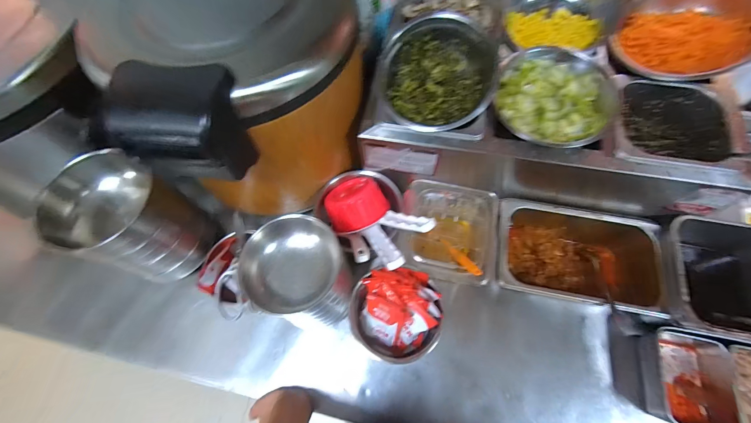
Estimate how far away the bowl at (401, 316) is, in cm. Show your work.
Opposite edges: (399, 267), (399, 364)
Physical size ≈ 16.5 cm
Size in the image = 364 - 267 = 97 px
Focal length ≈ 320 px
Depth = focal length · physical size / size in the image = 320 · 16.5 / 97 = 54.4 cm
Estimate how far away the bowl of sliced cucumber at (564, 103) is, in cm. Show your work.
Opposite edges: (493, 97), (620, 97)
Physical size ≈ 19.8 cm
Size in the image = 620 - 493 = 127 px
Depth = focal length · physical size / size in the image = 320 · 19.8 / 127 = 49.9 cm
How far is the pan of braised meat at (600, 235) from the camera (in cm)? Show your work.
Opposite edges: (499, 242), (660, 268)
Physical size ≈ 29.8 cm
Size in the image = √((660 - 499)² + (268 - 242)²) = 163 px
Depth = focal length · physical size / size in the image = 320 · 29.8 / 163 = 58.5 cm
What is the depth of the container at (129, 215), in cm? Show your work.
Opposite edges: (57, 174), (196, 270)
Physical size ≈ 29.0 cm
Size in the image = √((196 - 57)² + (270 - 174)²) = 169 px
Depth = focal length · physical size / size in the image = 320 · 29.0 / 169 = 54.9 cm
